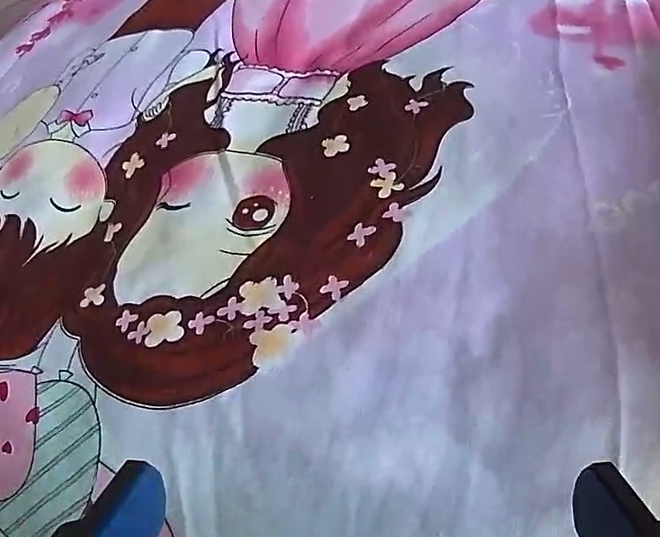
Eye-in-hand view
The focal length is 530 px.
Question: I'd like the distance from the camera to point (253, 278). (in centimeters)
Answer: 20.7 centimeters

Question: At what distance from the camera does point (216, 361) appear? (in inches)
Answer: 7.5 inches

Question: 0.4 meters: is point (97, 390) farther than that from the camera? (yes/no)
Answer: no

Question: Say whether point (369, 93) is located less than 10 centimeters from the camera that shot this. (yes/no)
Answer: no

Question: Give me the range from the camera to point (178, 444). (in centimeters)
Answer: 17.7 centimeters

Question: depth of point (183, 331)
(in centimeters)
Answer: 20.0 centimeters

